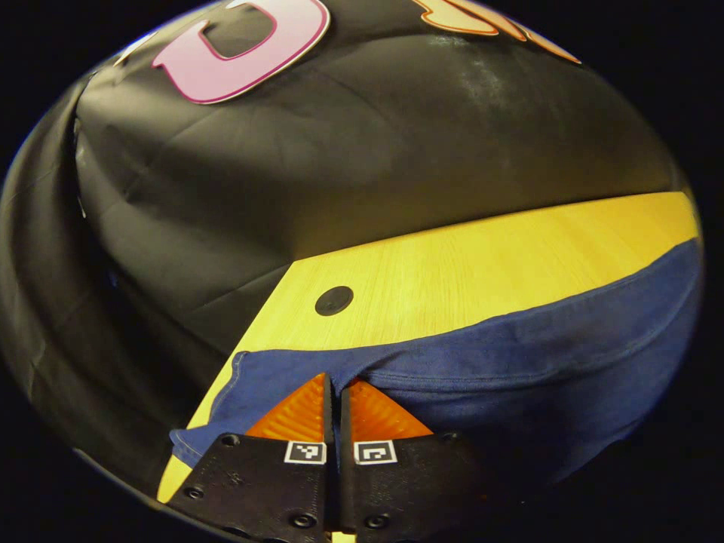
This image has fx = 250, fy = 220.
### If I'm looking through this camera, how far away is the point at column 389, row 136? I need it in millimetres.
250 millimetres

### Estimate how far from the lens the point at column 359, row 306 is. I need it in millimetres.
278 millimetres

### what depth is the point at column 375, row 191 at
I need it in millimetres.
311 millimetres

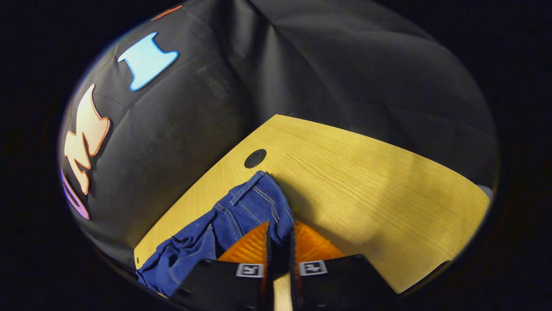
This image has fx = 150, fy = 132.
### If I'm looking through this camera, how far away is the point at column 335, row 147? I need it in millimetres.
201 millimetres

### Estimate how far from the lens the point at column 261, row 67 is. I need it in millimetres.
402 millimetres

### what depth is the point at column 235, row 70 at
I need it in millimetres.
360 millimetres

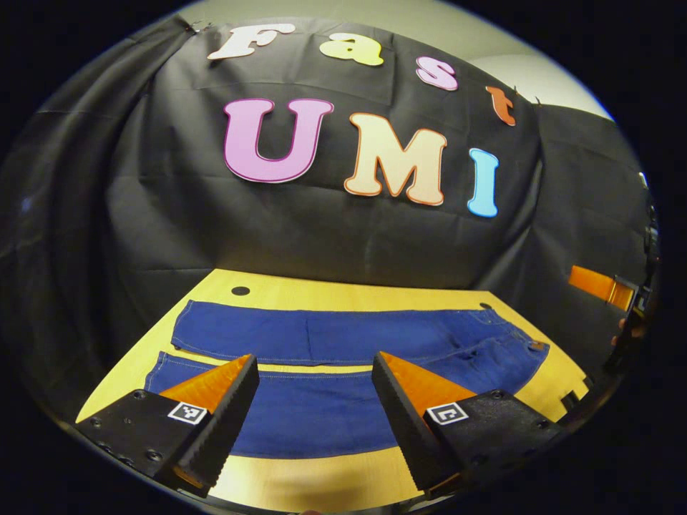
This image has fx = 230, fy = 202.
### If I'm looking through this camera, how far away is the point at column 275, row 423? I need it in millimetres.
203 millimetres

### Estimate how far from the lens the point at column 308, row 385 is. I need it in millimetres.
285 millimetres

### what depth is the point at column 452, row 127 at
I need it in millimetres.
546 millimetres

